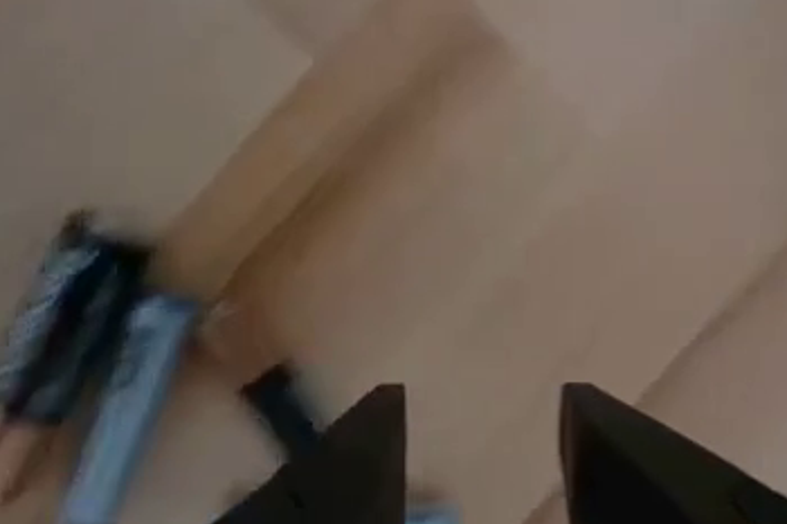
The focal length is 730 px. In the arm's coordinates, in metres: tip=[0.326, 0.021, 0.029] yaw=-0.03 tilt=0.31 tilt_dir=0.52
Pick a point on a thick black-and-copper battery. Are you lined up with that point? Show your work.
Thick black-and-copper battery: pixel (86, 282)
Spot straight below the gripper: (426, 367)
Offset right in the picture: about -0.056 m
Offset up in the picture: about 0.020 m
Picture right, in the arm's axes = (cos(yaw), sin(yaw)) = (cos(-0.03), sin(-0.03)) = (1.000, -0.030)
Picture up, in the arm's axes = (-sin(yaw), cos(yaw)) = (0.030, 1.000)
Move = offset right * picture right + offset up * picture up = -0.056 * (1.000, -0.030) + 0.020 * (0.030, 1.000) = (-0.055, 0.022) m
Target = tip + move = (0.326, 0.021) + (-0.055, 0.022) = (0.271, 0.043) m
Distance to move = sqrt((-0.055)^2 + 0.022^2) = 0.059 m
Lined up (within 0.02 m)? 0.059 >= 0.02, so no
